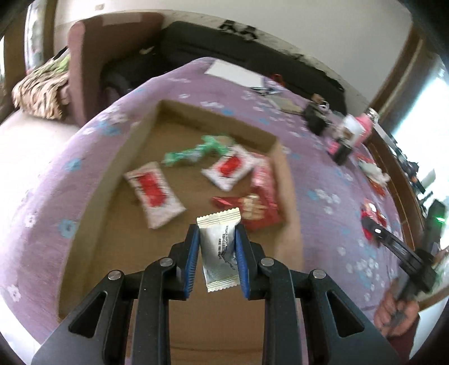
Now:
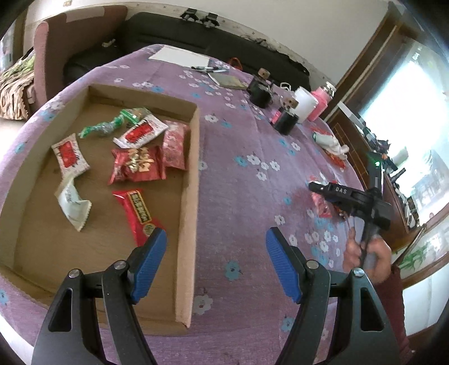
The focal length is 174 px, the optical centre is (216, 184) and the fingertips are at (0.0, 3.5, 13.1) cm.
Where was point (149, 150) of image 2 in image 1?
[258, 194]
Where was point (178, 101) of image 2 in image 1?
[258, 131]
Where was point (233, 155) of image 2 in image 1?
[306, 190]
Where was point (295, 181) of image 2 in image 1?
[350, 213]
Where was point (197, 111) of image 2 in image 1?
[278, 144]
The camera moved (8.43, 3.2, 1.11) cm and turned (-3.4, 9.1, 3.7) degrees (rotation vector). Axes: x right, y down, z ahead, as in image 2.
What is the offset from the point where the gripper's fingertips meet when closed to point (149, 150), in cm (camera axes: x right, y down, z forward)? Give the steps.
Match in image 1: (258, 194)
Lens distortion: small
Corrected for the turn = (258, 194) rotated by (3.4, -9.1, -3.7) degrees = (230, 182)
Shift in x = 230 - 149 = 81 px
Pixels from centre = 230 - 216 = 14 px
Depth = (focal length × move right - pixels from centre × move ahead) / shift = (174 × 8.43 - 14 × 1.11) / 81 = (1466.82 - 15.54) / 81 = 1451.28 / 81 = 17.9 cm
Right of the camera ≈ -7.3 cm
Down from the camera ≈ -3.7 cm
From the fingertips = (right, down, depth) - fingertips = (-7.3, -3.7, 17.9) - (0.0, 3.5, 13.1) = (-7.3, -7.2, 4.8) cm
Would the fingertips close on that exact spot? no
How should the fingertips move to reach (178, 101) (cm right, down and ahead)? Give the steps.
Match in image 1: (258, 131)
Lens distortion: too large to triangulate
Depth ≈ 25.2 cm
Right of the camera ≈ -6.1 cm
Down from the camera ≈ -13.3 cm
From the fingertips = (right, down, depth) - fingertips = (-6.1, -13.3, 25.2) - (0.0, 3.5, 13.1) = (-6.1, -16.8, 12.1) cm
Would the fingertips close on that exact spot? no
